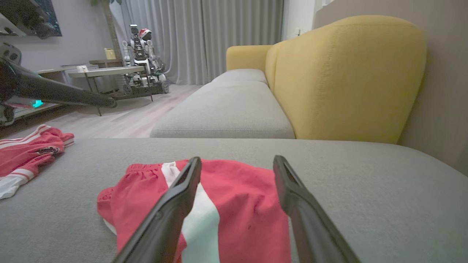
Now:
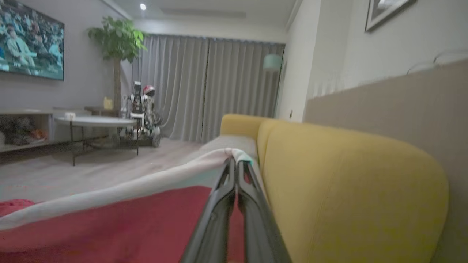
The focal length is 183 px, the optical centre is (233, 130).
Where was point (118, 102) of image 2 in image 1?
[119, 51]
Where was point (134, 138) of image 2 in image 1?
[144, 85]
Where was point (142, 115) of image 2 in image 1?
[146, 61]
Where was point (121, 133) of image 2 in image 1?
[131, 83]
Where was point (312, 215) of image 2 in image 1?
[316, 86]
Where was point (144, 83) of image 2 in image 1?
[139, 26]
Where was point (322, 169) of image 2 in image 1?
[324, 47]
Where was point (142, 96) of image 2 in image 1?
[141, 40]
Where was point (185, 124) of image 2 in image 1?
[190, 67]
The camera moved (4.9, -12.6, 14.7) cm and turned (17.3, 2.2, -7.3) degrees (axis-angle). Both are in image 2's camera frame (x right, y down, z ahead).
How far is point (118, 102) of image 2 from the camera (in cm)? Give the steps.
In image 1: (119, 51)
Lens distortion: small
Corrected for the turn = (119, 51) rotated by (-17.3, -2.2, 7.3) degrees = (127, 96)
Shift in x = 127 − 118 = 9 px, too small to triangulate
Depth by eye ≈ 309.1 cm
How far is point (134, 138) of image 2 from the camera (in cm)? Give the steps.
In image 1: (144, 85)
Lens distortion: small
Corrected for the turn = (144, 85) rotated by (-17.3, -2.2, 7.3) degrees = (141, 130)
Shift in y = 130 − 138 = -8 px, too small to triangulate
Depth by eye ≈ 273.3 cm
